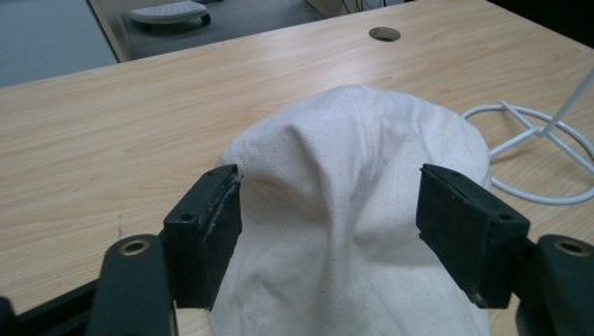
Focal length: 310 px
- the surface at <432, 39> → the surface at <250, 21> length: 158.8 cm.
- d(the surface at <317, 283>, the surface at <378, 149>): 7.6 cm.
- the surface at <250, 21> z distance from camera: 181.0 cm.
- deeper of the surface at <498, 171> and the surface at <297, 283>: The surface at <498, 171>.
- deeper object, the surface at <432, 39> vs the surface at <160, 88>: The surface at <432, 39>.
